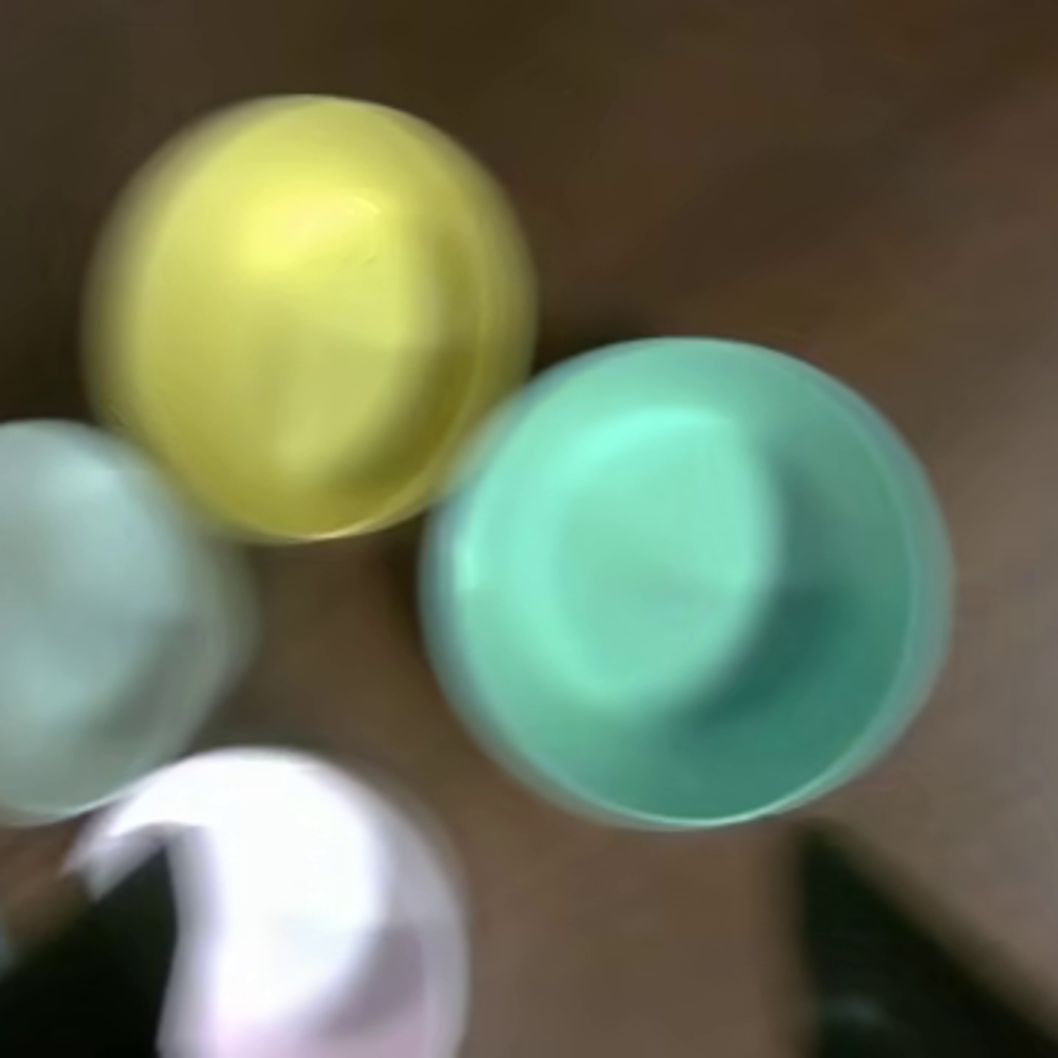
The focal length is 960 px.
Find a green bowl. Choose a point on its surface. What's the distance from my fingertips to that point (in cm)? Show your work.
Where the fingertips would meet: at (465, 875), depth ≈ 9.5 cm
Green bowl: at (689, 553), depth ≈ 26.9 cm
Forward = object depth − fingertip depth = 26.9 − 9.5 = 17.4 cm
Right of the fingertips ≈ 6.3 cm
Down from the fingertips ≈ -2.7 cm
Straight-line distance = √(forward² + right² + down²) = √(17.4² + 6.3² + (-2.7)²) = 18.7 cm
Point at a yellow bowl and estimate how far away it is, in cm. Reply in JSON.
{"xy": [310, 312], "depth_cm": 30.0}
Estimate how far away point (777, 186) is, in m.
0.263
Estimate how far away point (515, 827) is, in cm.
28.9
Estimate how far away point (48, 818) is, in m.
0.333
